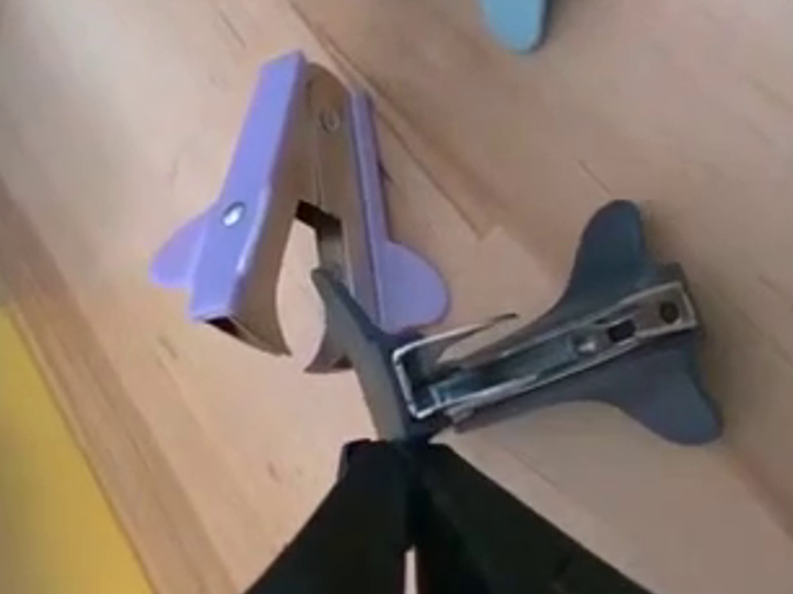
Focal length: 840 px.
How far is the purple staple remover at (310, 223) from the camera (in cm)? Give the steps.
Actual size ≈ 4.5 cm
Endpoints: (226, 174), (446, 301)
Size in the image = √((446 - 226)² + (301 - 174)²) = 254 px
Distance = focal length × actual size / size in the image = 840 × 4.5 / 254 = 14.9 cm
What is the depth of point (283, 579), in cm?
6.9
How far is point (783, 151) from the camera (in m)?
0.111
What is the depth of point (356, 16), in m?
0.159
